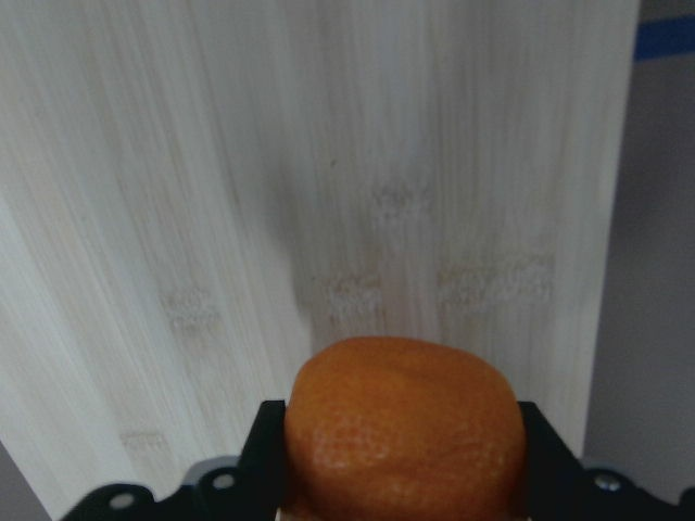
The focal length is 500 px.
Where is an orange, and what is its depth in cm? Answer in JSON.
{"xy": [404, 429], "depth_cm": 11.7}
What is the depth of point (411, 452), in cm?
11.4
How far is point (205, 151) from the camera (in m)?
0.188
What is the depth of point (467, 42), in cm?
17.1
